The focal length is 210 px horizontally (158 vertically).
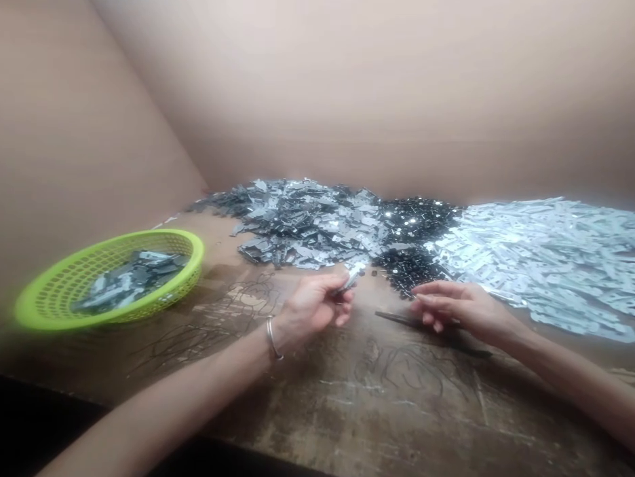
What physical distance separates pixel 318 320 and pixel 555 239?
1.641ft

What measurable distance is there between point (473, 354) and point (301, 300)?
0.240 metres

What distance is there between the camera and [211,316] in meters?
0.349

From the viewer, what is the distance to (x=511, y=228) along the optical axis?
0.409 m

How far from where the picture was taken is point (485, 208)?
0.509m

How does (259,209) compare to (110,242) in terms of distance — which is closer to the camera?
(110,242)

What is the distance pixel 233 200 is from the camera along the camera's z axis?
621 mm

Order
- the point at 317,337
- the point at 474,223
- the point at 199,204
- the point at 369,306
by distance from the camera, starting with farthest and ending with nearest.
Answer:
1. the point at 199,204
2. the point at 474,223
3. the point at 369,306
4. the point at 317,337

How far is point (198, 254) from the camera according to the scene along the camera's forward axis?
360mm

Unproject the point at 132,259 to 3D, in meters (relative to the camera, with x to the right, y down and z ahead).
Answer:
(-0.352, 0.052, 0.440)

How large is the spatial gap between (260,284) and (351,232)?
0.707 feet

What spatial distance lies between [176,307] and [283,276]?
177mm

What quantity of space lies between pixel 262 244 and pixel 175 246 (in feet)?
0.537

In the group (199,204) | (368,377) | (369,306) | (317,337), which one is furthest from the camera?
(199,204)

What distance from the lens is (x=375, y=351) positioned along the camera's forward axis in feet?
0.905

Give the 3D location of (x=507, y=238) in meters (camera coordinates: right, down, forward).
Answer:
(0.362, 0.000, 0.378)

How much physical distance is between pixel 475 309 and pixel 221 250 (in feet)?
1.502

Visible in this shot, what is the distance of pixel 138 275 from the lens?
0.406 meters

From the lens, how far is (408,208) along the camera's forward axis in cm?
49.2

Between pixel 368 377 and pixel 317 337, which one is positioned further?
pixel 317 337

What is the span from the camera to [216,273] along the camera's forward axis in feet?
1.388

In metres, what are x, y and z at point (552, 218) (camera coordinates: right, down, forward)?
(0.520, -0.059, 0.429)

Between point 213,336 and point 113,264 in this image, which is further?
point 113,264
